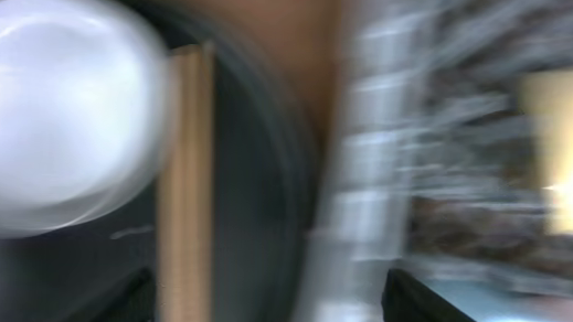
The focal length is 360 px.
<question>Compute the depth of the point at [251, 260] in camera coordinates.
[1] 162 millimetres
[2] 295 millimetres</question>
<answer>2</answer>
<question>Compute the depth of the point at [319, 72] in camera coordinates.
[1] 320 millimetres
[2] 576 millimetres
[3] 1863 millimetres
[4] 1036 millimetres</question>
<answer>1</answer>
<question>Distance of the point at [224, 229] from the lens?
[1] 148 millimetres
[2] 294 millimetres</question>
<answer>2</answer>
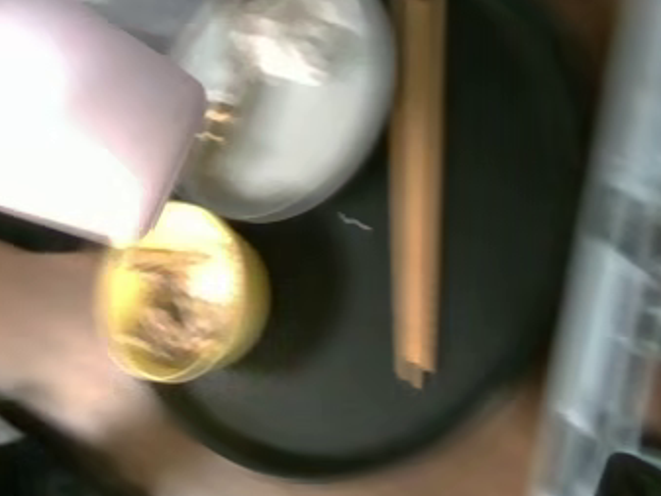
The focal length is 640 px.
<question>Compute the depth of the point at [310, 375] in camera coordinates.
[1] 582 millimetres
[2] 412 millimetres
[3] 821 millimetres</question>
<answer>2</answer>
<question>Compute the depth of the point at [216, 314] in camera coordinates.
[1] 447 millimetres
[2] 692 millimetres</question>
<answer>1</answer>
<question>Distance of the point at [508, 81] from the lens?
[1] 213 millimetres
[2] 121 millimetres
[3] 375 millimetres
[4] 68 millimetres</question>
<answer>3</answer>
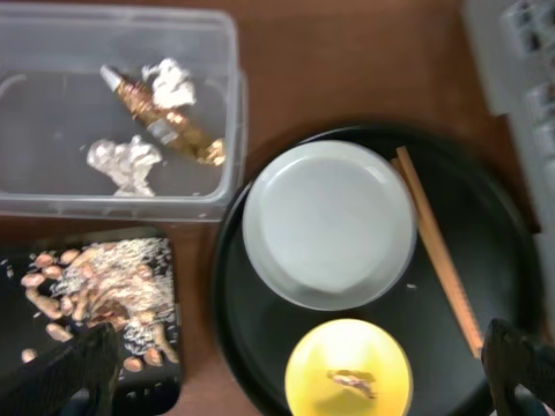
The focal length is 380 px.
<question>Compute the depth of the point at [17, 212] in camera coordinates.
[1] 441 millimetres
[2] 1358 millimetres
[3] 251 millimetres
[4] 774 millimetres</question>
<answer>1</answer>
<question>Compute the depth of the point at [57, 284] in camera coordinates.
[1] 79 millimetres
[2] 430 millimetres
[3] 245 millimetres
[4] 139 millimetres</question>
<answer>2</answer>
<question>Distance of the point at [491, 39] from the lens?
[1] 283 millimetres
[2] 423 millimetres</question>
<answer>2</answer>
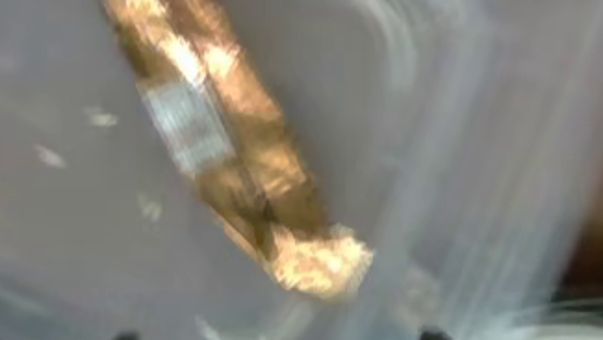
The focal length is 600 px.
<question>Compute the depth of the point at [179, 240] in camera coordinates.
[1] 230 millimetres
[2] 162 millimetres</question>
<answer>1</answer>
<question>Compute the depth of the point at [370, 337] in camera coordinates.
[1] 396 millimetres
[2] 234 millimetres</question>
<answer>2</answer>
<question>Distance of the point at [102, 320] from the lens?
[1] 232 millimetres
[2] 368 millimetres
[3] 586 millimetres</question>
<answer>1</answer>
